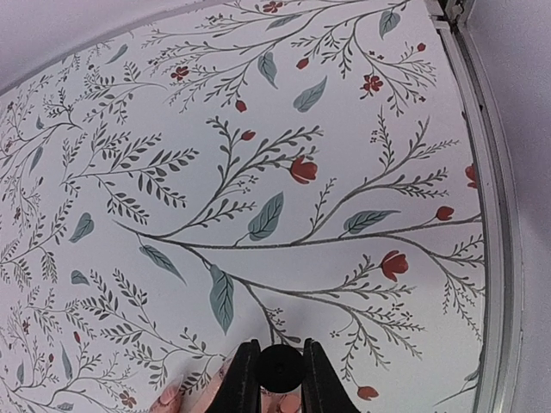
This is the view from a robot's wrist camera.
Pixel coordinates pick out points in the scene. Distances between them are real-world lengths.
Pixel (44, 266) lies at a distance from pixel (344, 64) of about 291 mm.
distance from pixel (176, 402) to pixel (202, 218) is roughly 115 mm
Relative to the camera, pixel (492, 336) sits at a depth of 141 mm.
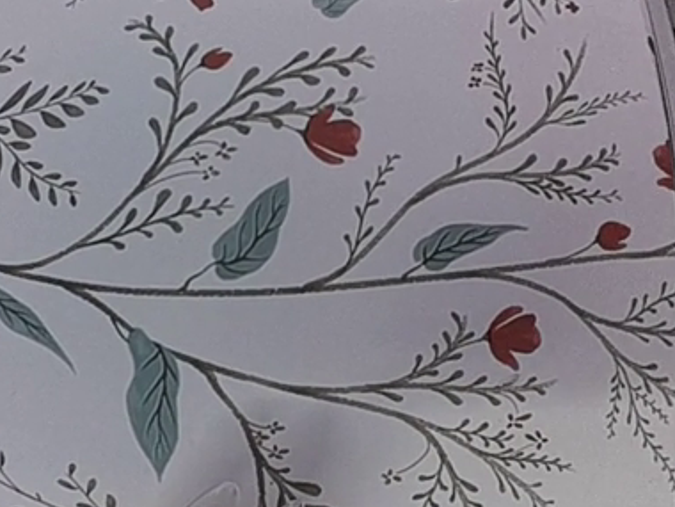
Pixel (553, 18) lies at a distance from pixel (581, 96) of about 27 mm.
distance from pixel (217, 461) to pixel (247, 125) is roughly 93 mm
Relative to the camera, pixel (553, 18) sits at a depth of 174 mm.
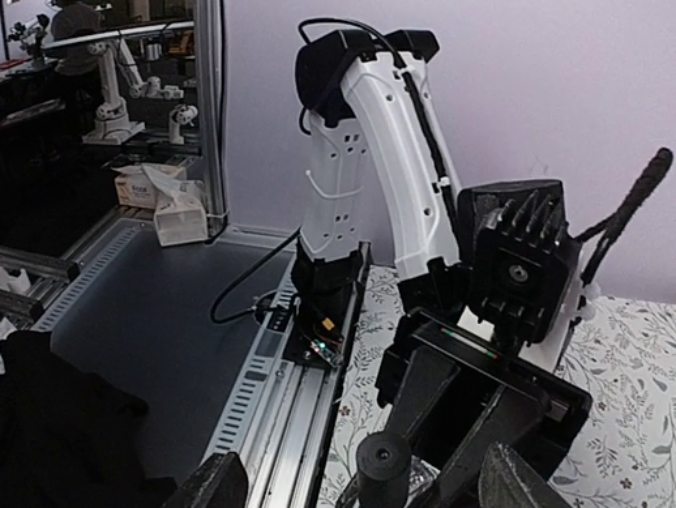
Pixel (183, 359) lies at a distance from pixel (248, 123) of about 412 mm.
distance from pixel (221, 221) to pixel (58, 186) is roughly 2577 mm
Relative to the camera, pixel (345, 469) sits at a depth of 463 mm.
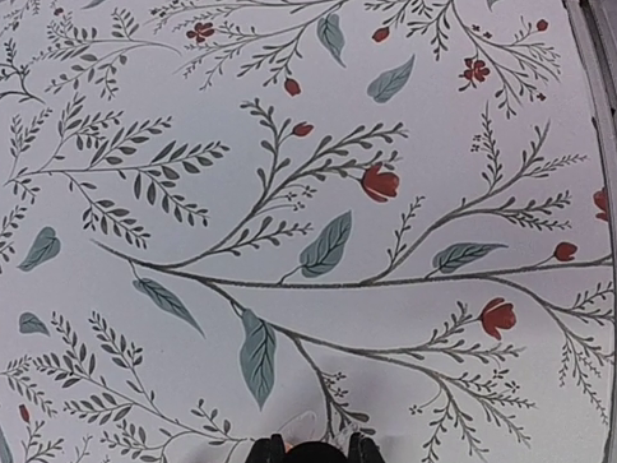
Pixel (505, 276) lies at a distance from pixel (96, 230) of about 188 mm.
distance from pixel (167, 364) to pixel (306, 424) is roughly 65 mm
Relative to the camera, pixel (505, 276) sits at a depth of 165 mm.
